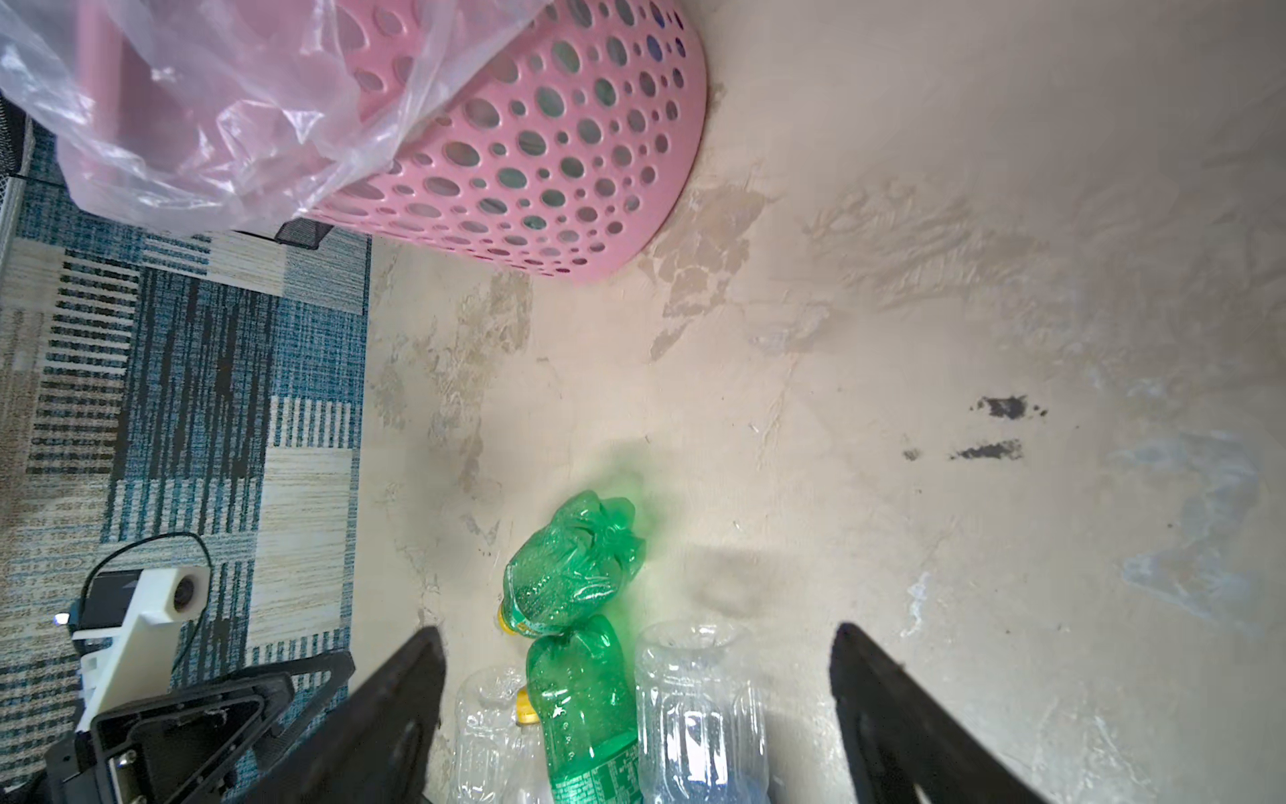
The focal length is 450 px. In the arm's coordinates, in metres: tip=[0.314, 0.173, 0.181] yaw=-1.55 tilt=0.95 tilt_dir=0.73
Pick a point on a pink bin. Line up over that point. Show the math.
Pink bin: pixel (542, 177)
Where the gripper would land: (860, 563)
Error right in the image ~ -0.105 m
Error up in the image ~ 0.182 m
Image right, in the arm's axes = (cos(yaw), sin(yaw)) = (cos(-1.55), sin(-1.55)) = (0.021, -1.000)
Image up, in the arm's axes = (-sin(yaw), cos(yaw)) = (1.000, 0.021)
Move = error right * image right + error up * image up = -0.105 * (0.021, -1.000) + 0.182 * (1.000, 0.021) = (0.180, 0.109) m
Goal = tip + move = (0.314, 0.173) + (0.180, 0.109) = (0.494, 0.282) m
Length of the move = sqrt(0.180**2 + 0.109**2) = 0.210 m
Lined up before the move (within 0.02 m)? 0.210 >= 0.02, so no
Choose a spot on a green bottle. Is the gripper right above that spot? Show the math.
Green bottle: pixel (578, 559)
Where the gripper would land: (860, 563)
Error right in the image ~ -0.128 m
Error up in the image ~ -0.001 m
Image right, in the arm's axes = (cos(yaw), sin(yaw)) = (cos(-1.55), sin(-1.55)) = (0.021, -1.000)
Image up, in the arm's axes = (-sin(yaw), cos(yaw)) = (1.000, 0.021)
Move = error right * image right + error up * image up = -0.128 * (0.021, -1.000) + (-0.001) * (1.000, 0.021) = (-0.004, 0.128) m
Goal = tip + move = (0.314, 0.173) + (-0.004, 0.128) = (0.310, 0.301) m
Length of the move = sqrt((-0.004)**2 + 0.128**2) = 0.128 m
Lined up (within 0.02 m)? 0.128 >= 0.02, so no
